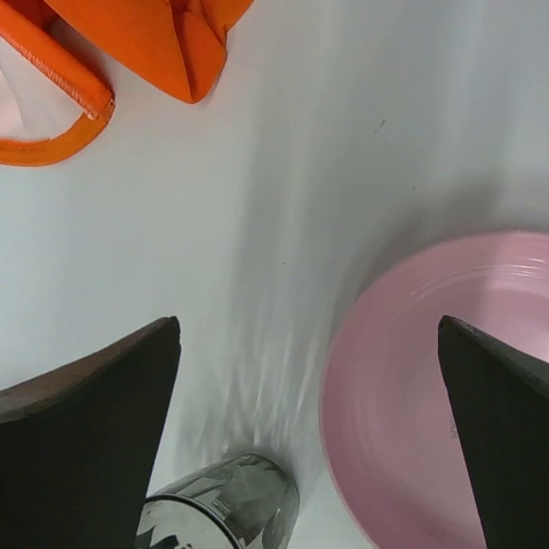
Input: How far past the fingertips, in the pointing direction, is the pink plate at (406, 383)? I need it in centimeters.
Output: 3.7 centimeters
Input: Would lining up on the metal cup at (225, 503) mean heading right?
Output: no
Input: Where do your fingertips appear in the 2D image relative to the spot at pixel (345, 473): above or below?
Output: above
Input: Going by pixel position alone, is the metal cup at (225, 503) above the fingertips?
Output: no
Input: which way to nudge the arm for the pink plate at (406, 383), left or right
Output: right
